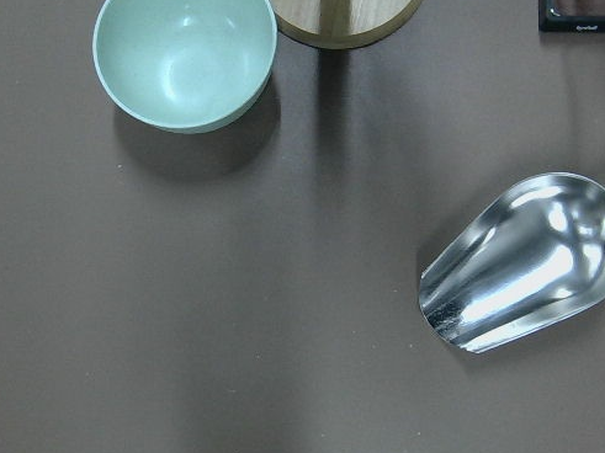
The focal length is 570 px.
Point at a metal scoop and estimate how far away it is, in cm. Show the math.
Pixel: (544, 254)
Endpoints: (538, 175), (593, 303)
Span in the image = sqrt((593 - 538)^2 + (303 - 175)^2) = 139 px
Real span ≈ 9.6 cm
Depth = focal length * real span / span in the image = 570 * 9.6 / 139 = 39.4 cm
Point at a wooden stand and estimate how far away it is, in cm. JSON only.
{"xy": [324, 12], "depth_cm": 45.4}
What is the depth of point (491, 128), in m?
0.443
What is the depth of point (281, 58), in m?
0.462
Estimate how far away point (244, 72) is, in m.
0.445
